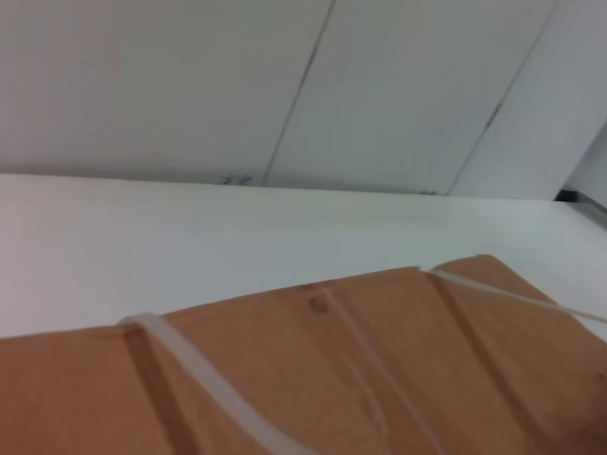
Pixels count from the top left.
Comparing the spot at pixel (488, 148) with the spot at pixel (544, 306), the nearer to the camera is the spot at pixel (544, 306).
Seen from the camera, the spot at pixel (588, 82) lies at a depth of 104.6 centimeters.
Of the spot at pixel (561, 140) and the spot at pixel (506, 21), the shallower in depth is the spot at pixel (506, 21).
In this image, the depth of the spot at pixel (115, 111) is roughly 62.8 centimeters.
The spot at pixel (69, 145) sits 62.6 centimeters from the camera.
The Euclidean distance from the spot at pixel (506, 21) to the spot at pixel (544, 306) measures 41.5 centimeters.
